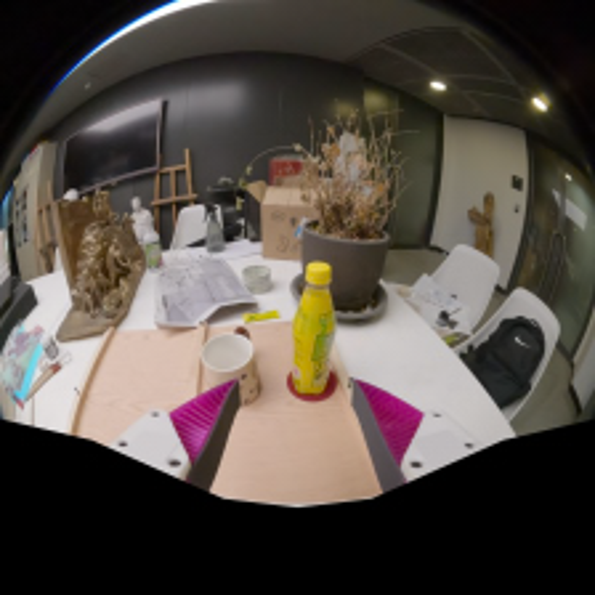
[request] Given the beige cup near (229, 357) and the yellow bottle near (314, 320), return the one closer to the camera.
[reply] The yellow bottle
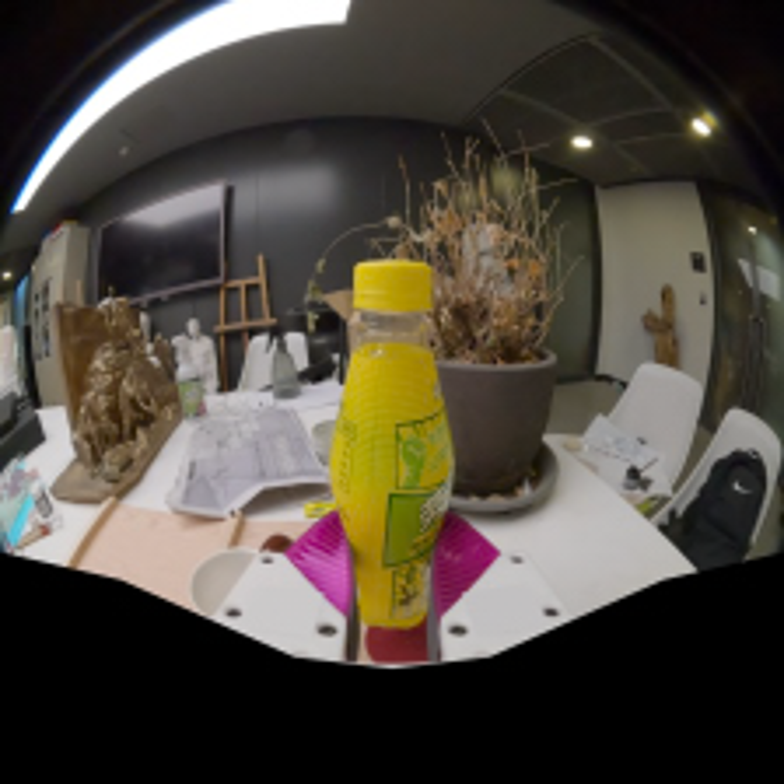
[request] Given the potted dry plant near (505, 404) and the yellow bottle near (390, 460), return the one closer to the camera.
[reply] The yellow bottle
